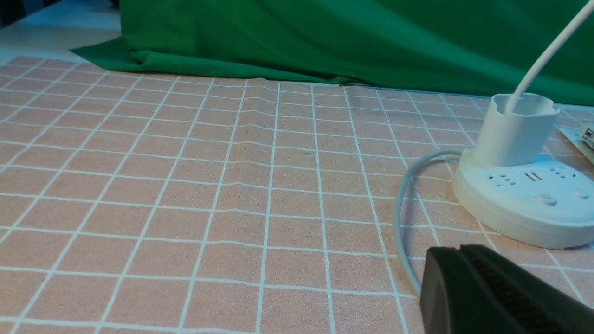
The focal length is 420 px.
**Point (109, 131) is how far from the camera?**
approx. 44.4 centimeters

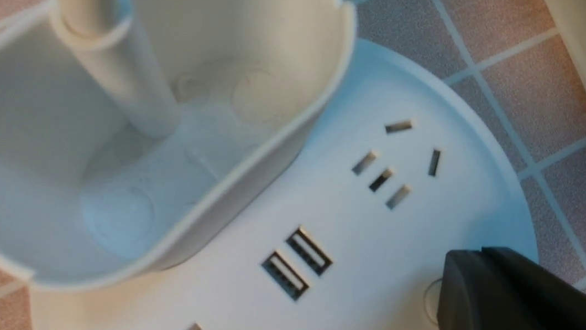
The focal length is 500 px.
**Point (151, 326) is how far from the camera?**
approx. 11.3 centimeters

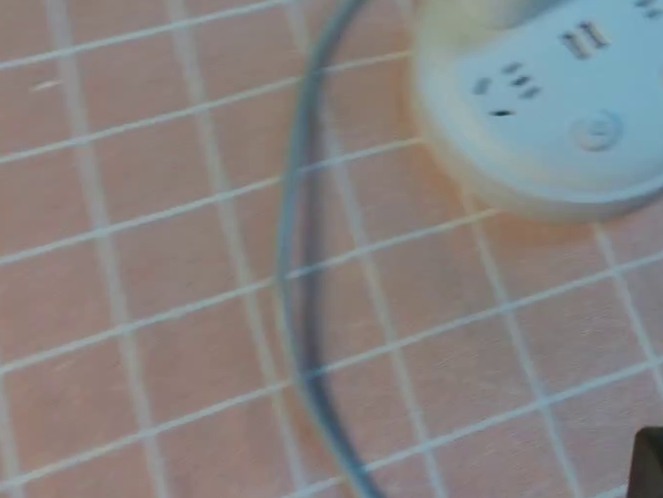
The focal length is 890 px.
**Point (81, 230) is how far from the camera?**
approx. 34.8 centimeters

